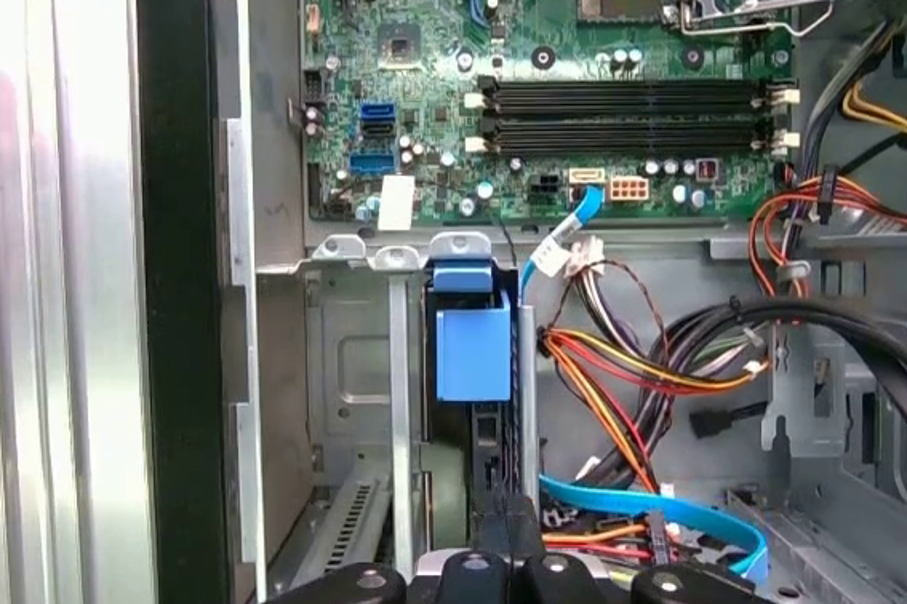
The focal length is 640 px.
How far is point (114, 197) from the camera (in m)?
0.341
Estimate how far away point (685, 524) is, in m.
0.216
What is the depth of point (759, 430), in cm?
34.1
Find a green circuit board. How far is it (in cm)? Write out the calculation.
Position in the image: (383, 43)
Endpoints: (304, 55), (791, 55)
Size in the image = 791 − 304 = 487 px
Actual size ≈ 24.5 cm
Depth = focal length × actual size / size in the image = 640 × 24.5 / 487 = 32.2 cm
